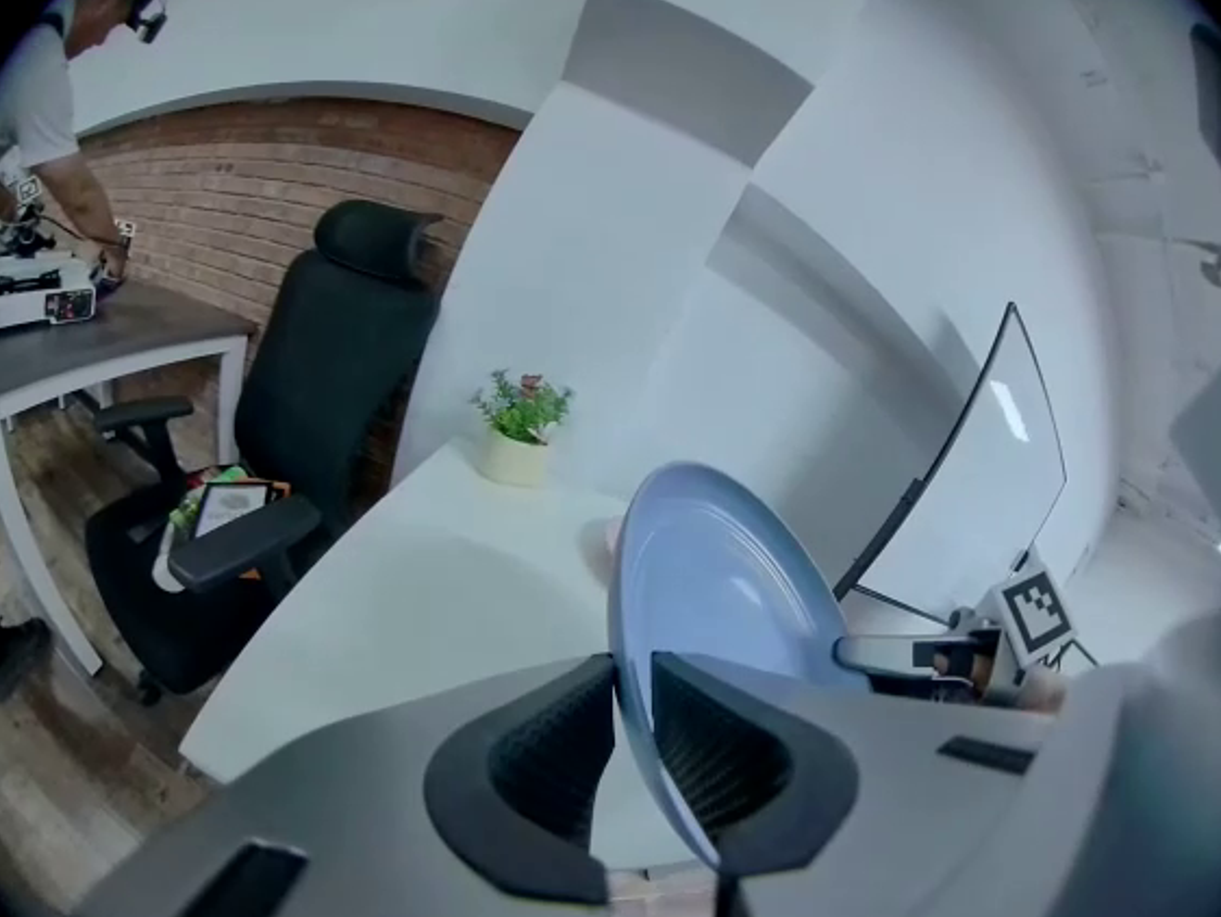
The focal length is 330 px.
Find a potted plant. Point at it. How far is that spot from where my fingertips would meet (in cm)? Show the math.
Where the fingertips would meet: pixel (649, 645), depth ≈ 11.0 cm
Potted plant: pixel (522, 411), depth ≈ 49.0 cm
Forward = object depth − fingertip depth = 49.0 − 11.0 = 38.0 cm
Right of the fingertips ≈ -17.0 cm
Down from the fingertips ≈ -18.4 cm
Distance = √(forward² + right² + down²) = √(38.0² + (-17.0)² + (-18.4)²) = 45.5 cm
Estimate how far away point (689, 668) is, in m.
0.094
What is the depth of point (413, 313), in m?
0.505
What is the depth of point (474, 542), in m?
0.374
